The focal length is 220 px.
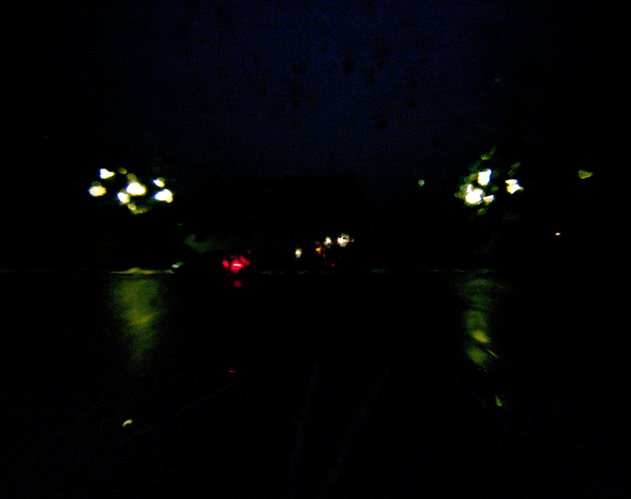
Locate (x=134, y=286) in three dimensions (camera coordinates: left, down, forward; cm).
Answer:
(814, 155, 993)

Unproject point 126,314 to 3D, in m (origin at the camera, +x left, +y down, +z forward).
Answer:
(5.01, 1.63, 5.84)

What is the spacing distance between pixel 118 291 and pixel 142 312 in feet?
14.3

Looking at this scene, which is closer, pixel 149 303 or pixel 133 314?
pixel 133 314

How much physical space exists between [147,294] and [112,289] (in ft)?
7.88

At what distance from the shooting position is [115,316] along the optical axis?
5613 mm

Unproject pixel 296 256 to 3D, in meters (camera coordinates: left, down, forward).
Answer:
(1.79, 0.38, 19.76)

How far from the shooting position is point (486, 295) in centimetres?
837

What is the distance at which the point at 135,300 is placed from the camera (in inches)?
287

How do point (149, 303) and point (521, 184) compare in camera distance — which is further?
point (521, 184)

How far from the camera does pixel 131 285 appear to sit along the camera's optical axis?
10.4 metres

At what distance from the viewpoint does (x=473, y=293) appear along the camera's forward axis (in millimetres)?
8746

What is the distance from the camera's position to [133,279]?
12704 mm

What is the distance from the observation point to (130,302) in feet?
23.1

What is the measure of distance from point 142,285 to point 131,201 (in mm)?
16184

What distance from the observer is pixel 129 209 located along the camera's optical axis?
23.1 metres

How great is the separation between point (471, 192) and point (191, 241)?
32.0 m

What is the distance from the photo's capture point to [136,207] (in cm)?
2336

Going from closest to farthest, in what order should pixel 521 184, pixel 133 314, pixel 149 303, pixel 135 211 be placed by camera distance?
pixel 133 314
pixel 149 303
pixel 521 184
pixel 135 211

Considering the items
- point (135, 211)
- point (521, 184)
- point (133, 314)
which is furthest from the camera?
point (135, 211)

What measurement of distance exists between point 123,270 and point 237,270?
1363 centimetres

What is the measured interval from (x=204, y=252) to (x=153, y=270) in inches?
158
